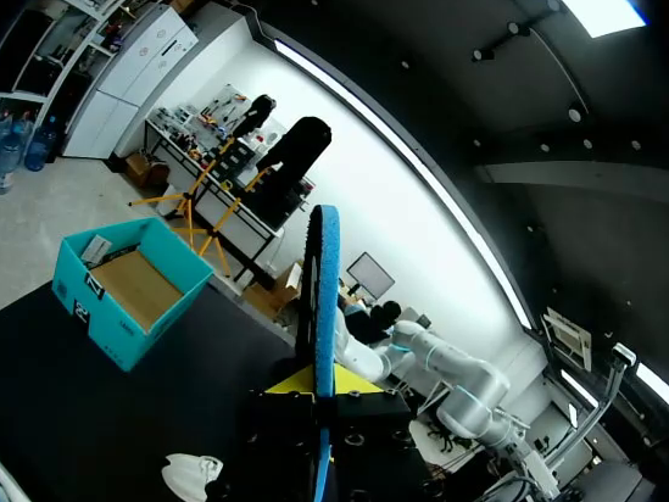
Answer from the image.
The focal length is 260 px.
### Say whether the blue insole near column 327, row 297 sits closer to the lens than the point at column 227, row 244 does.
Yep

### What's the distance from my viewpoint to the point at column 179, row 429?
0.37 m from the camera.

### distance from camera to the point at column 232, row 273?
Looks like 2.93 m.

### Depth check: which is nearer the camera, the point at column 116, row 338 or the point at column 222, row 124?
The point at column 116, row 338, by the look of it.

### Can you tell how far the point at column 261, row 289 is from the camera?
The point at column 261, row 289 sits about 2.65 m away.

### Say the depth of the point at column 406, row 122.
The point at column 406, row 122 sits about 2.75 m away.

